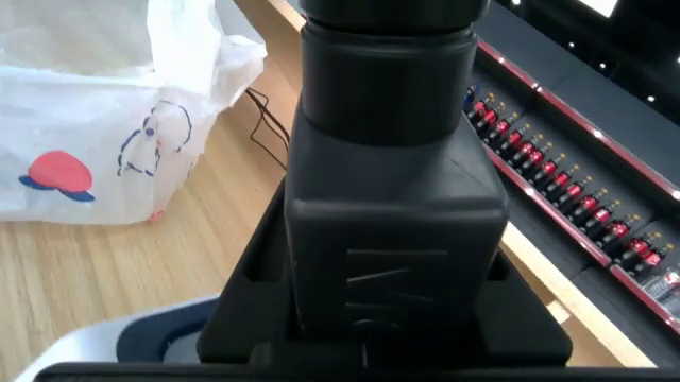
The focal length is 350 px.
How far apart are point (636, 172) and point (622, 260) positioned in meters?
0.416

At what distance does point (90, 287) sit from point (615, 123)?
7.301 ft

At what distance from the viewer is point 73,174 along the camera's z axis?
18.5 cm

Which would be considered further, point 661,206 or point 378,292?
point 661,206

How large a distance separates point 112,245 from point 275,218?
171 mm

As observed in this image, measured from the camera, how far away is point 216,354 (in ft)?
0.215

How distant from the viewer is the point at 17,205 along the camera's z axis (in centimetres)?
17.4

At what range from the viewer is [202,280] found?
24.6cm

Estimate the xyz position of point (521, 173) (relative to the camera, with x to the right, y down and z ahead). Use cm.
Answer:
(93.7, -9.0, 175.9)

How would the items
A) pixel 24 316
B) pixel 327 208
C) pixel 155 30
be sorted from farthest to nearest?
1. pixel 155 30
2. pixel 24 316
3. pixel 327 208

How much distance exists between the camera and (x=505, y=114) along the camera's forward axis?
1.812 m

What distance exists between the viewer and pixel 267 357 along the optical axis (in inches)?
2.39

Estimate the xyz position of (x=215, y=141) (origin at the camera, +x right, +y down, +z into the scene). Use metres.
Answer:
(-0.152, -0.061, 0.430)

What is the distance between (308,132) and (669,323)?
1909 mm

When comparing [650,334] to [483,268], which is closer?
[483,268]

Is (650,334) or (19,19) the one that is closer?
(19,19)

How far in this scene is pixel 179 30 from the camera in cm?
28.4

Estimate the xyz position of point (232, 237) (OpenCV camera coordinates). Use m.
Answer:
(-0.094, 0.041, 0.308)

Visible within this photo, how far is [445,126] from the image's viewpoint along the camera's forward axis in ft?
0.212

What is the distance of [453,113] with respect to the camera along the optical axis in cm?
6.4

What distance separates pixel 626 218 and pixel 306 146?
2016mm

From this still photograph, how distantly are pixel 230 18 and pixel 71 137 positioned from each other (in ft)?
0.613

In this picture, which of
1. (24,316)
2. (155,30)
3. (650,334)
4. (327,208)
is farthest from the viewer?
(650,334)
